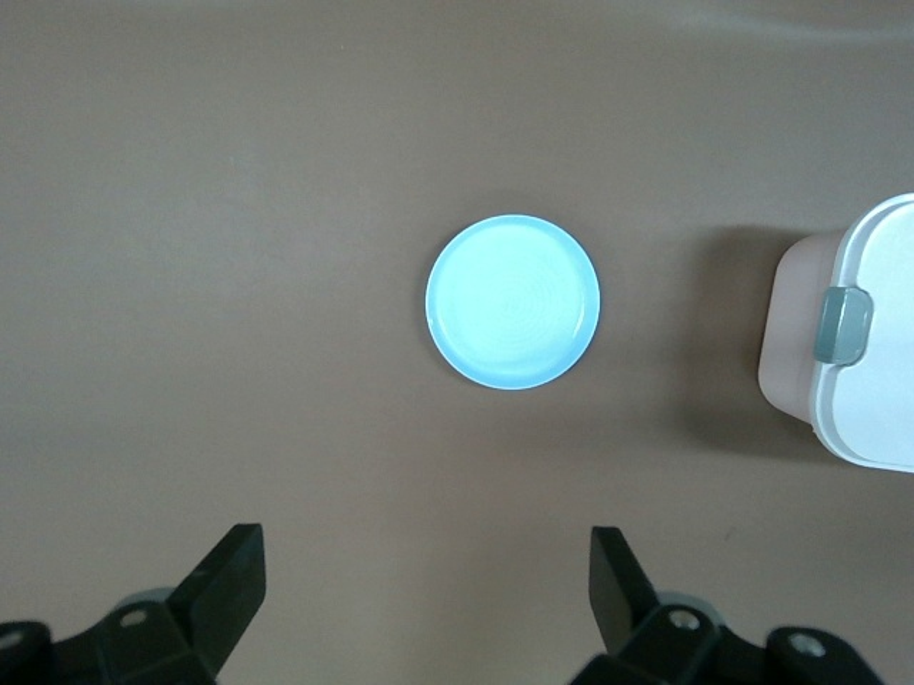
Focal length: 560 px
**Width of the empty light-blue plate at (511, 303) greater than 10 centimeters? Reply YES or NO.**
YES

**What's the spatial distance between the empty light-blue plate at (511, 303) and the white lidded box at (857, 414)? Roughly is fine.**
Somewhere around 33 centimeters.

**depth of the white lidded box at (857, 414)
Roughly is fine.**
47 centimeters or so.

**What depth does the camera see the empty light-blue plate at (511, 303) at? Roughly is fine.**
Close to 60 centimeters.

